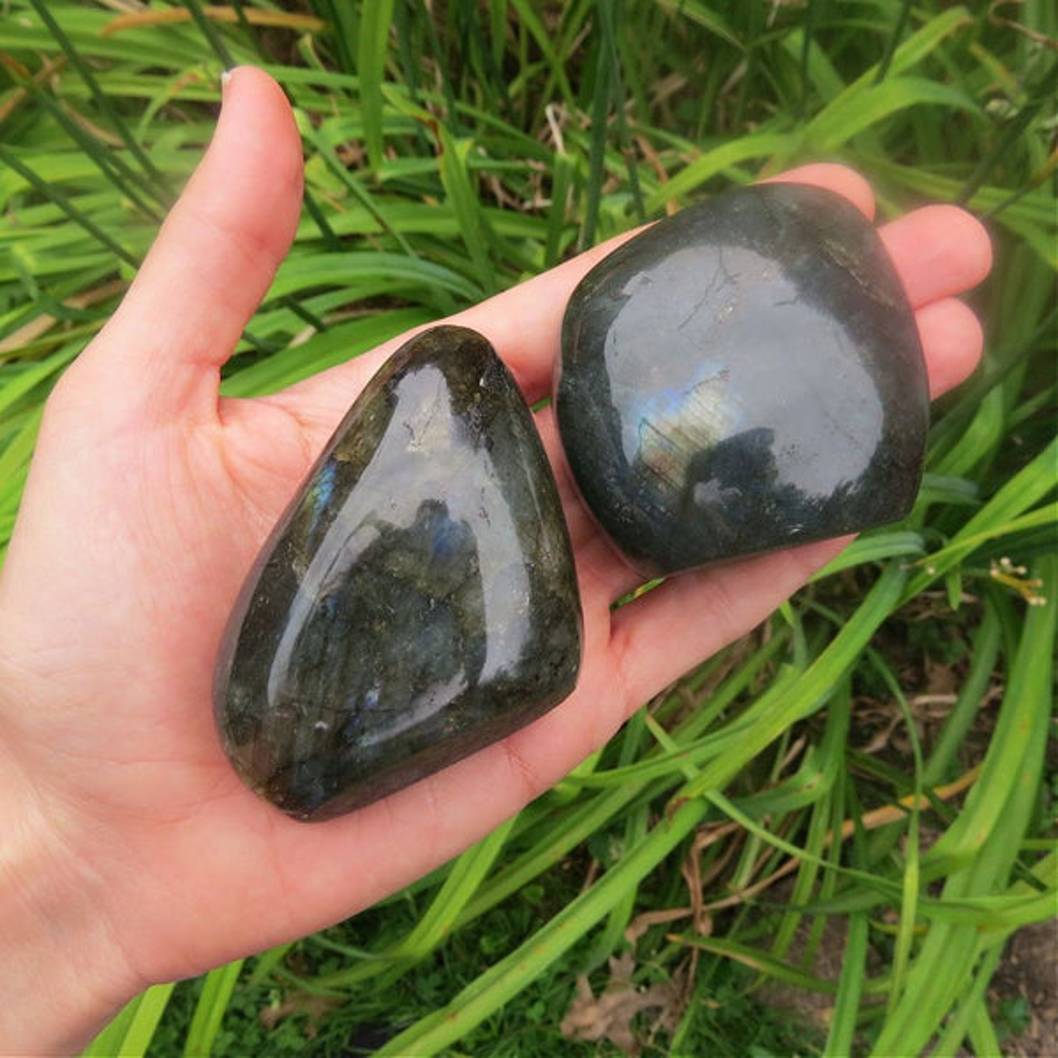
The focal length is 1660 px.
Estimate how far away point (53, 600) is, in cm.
27.4
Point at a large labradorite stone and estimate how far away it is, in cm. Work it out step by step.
Pixel: (402, 591)
Endpoints: (304, 817), (505, 369)
Size in the image = √((505 - 304)² + (817 - 369)²) = 491 px
Actual size ≈ 7.8 cm
Distance from the camera = focal length × actual size / size in the image = 1660 × 7.8 / 491 = 26.4 cm
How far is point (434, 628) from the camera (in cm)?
26.3
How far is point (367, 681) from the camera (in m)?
0.262
